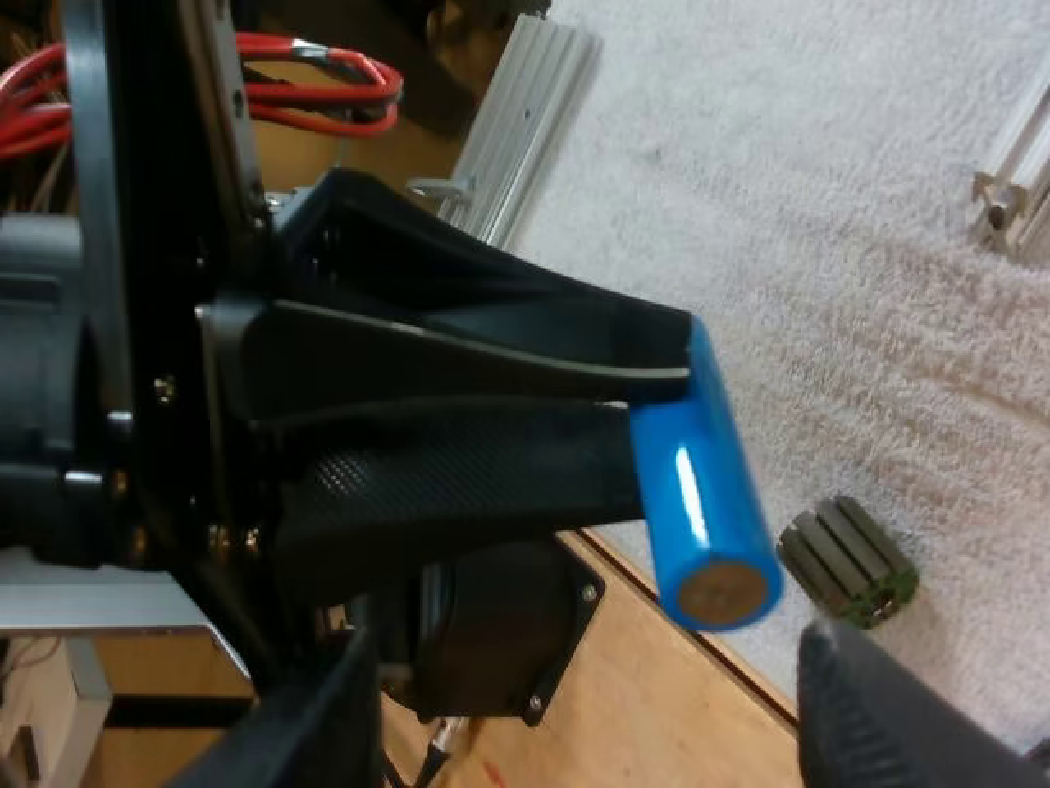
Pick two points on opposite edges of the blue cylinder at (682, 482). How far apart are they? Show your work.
Real span ≈ 1.7 cm
Edges: (641, 493), (746, 465)
Apparent span = √((746 − 641)² + (493 − 465)²) = 109 px
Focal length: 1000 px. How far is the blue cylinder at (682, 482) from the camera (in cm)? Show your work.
Depth = focal length × real span / apparent span = 1000 × 1.7 / 109 = 15.6 cm
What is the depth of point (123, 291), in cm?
15.2
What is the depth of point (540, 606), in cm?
52.4
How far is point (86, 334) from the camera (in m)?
0.157
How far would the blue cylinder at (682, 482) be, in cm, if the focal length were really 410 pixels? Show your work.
Depth = focal length × real span / apparent span = 410 × 1.7 / 109 = 6.4 cm
